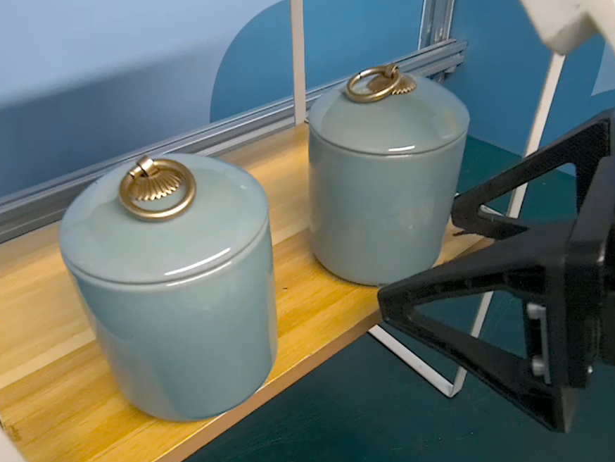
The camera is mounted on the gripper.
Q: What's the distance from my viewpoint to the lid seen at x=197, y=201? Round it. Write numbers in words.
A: fifteen centimetres
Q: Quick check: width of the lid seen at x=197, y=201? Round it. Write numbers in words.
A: four centimetres
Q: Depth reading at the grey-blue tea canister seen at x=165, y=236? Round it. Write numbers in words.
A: fifteen centimetres
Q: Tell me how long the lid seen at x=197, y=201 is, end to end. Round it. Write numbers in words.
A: seven centimetres
